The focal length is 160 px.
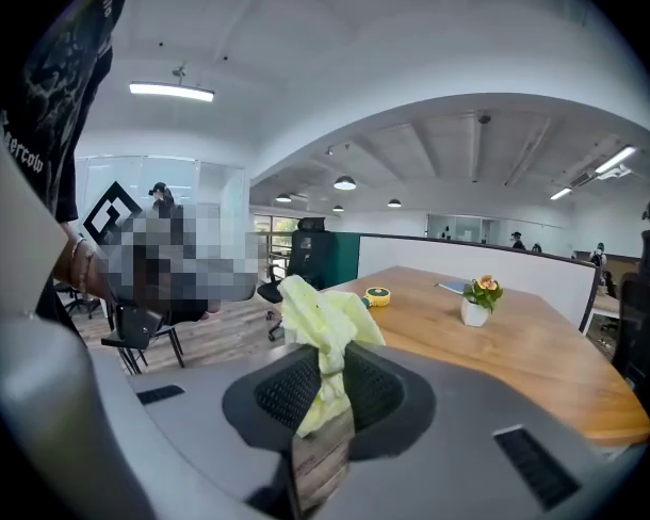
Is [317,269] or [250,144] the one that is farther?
[250,144]

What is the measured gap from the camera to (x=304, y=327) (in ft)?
0.313

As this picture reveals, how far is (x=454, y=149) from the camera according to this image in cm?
289.1

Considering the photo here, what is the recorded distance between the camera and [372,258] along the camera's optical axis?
133.3cm

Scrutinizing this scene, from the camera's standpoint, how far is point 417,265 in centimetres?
106.7

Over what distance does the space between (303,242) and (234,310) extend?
133.1 centimetres

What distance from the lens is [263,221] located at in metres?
4.942

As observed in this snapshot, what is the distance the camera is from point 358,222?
671.3 cm

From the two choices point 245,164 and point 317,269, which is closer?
point 317,269

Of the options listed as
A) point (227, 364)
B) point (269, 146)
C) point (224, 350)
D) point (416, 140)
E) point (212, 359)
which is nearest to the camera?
point (227, 364)

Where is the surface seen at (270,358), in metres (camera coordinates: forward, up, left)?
(0.073, -0.050, 0.028)

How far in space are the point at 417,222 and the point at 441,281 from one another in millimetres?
5578

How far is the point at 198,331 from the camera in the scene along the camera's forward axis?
1.396 m

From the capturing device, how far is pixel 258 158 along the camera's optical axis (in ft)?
9.909

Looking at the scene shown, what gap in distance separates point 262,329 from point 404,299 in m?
1.578

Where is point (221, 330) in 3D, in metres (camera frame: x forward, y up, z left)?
(1.498, -0.763, 1.130)

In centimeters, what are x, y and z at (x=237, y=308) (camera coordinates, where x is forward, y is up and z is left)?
(204.6, -67.2, 122.7)

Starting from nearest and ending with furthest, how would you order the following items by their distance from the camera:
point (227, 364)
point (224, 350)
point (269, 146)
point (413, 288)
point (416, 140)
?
1. point (227, 364)
2. point (413, 288)
3. point (224, 350)
4. point (269, 146)
5. point (416, 140)

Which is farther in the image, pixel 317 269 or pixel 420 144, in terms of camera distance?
pixel 420 144

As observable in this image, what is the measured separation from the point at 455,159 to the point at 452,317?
5.192 metres

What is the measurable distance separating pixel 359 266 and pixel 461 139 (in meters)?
4.077

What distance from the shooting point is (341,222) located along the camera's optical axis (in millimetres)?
7020

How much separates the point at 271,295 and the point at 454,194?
6.022 meters
